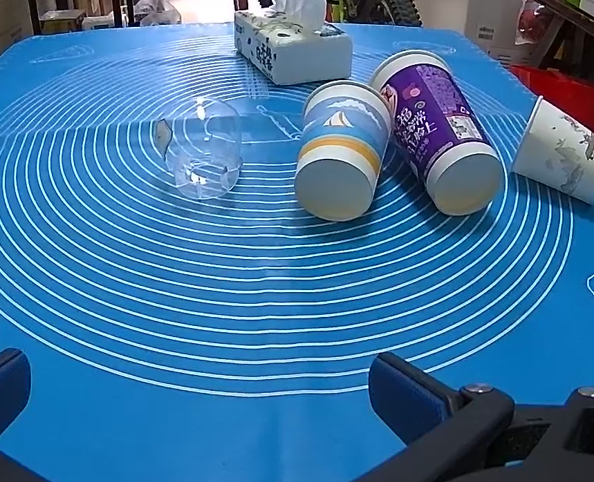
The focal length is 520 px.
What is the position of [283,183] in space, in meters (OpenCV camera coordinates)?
(-0.009, -0.041, 0.366)

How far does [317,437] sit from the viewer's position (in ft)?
0.707

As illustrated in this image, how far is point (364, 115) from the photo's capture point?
0.333m

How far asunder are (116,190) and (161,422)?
0.626ft

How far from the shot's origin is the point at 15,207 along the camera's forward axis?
32.6 centimetres

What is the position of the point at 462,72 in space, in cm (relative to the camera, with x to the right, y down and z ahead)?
(20.7, -20.1, 58.6)

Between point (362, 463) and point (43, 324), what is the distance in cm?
17.6

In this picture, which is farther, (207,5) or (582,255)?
(207,5)

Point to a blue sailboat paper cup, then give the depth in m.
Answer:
(342, 154), 0.304 m

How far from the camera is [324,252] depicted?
12.29 inches

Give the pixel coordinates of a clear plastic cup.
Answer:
[200, 148]

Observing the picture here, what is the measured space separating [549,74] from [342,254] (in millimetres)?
1054

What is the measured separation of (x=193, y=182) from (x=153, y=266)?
0.293ft

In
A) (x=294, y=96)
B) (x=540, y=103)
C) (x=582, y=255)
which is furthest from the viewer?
(x=294, y=96)

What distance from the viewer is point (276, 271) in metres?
0.296

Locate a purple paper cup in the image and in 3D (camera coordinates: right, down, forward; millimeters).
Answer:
[438,130], at (96, -73, 333)

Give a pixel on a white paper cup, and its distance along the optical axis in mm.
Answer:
(561, 154), 352 mm

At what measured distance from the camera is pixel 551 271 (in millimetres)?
309

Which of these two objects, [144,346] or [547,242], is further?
[547,242]

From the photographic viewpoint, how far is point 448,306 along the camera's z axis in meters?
0.282

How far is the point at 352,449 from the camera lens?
0.212 meters
